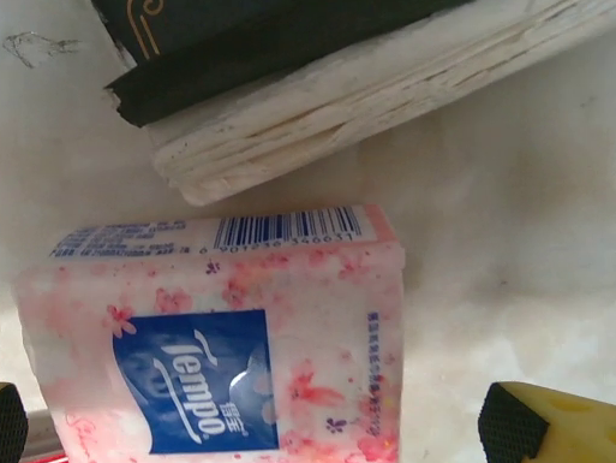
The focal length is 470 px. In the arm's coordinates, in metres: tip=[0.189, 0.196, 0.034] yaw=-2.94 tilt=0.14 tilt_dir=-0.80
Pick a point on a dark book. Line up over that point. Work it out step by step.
Dark book: pixel (215, 13)
Spot straight below the gripper: (254, 407)
Offset right in the picture ≈ -0.007 m
Offset up in the picture ≈ 0.072 m
Picture right, in the arm's axes = (cos(yaw), sin(yaw)) = (cos(-2.94), sin(-2.94)) = (-0.980, -0.200)
Picture up, in the arm's axes = (-sin(yaw), cos(yaw)) = (0.200, -0.980)
Move = offset right × picture right + offset up × picture up = -0.007 × (-0.980, -0.200) + 0.072 × (0.200, -0.980) = (0.021, -0.069) m
New position = tip + move = (0.189, 0.196) + (0.021, -0.069) = (0.210, 0.127) m
Length of the move = √(0.021² + (-0.069)²) = 0.072 m
Lined up already (within 0.02 m)? 0.072 ≥ 0.02, so no
